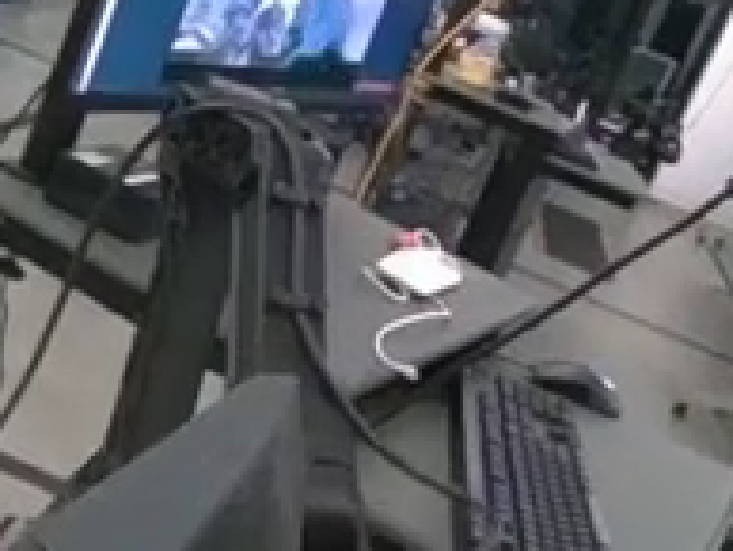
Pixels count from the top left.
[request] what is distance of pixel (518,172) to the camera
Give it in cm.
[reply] roughly 372 centimeters
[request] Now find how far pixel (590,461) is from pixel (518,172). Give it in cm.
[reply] roughly 245 centimeters
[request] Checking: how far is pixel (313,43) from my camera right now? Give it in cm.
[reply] roughly 149 centimeters
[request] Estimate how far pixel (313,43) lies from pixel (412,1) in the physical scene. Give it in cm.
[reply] roughly 23 centimeters
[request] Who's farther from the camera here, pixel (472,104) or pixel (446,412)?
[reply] pixel (472,104)
